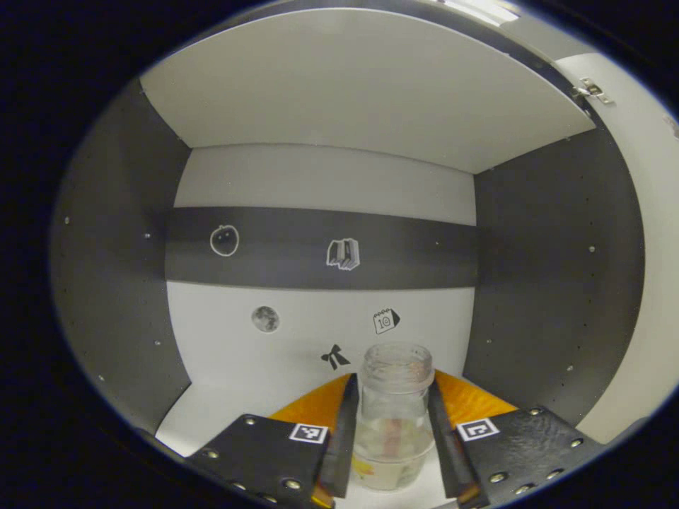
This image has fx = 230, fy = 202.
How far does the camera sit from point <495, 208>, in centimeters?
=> about 29.4 cm
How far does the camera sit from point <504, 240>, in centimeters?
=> about 27.3 cm
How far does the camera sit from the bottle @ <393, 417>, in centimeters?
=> about 9.6 cm
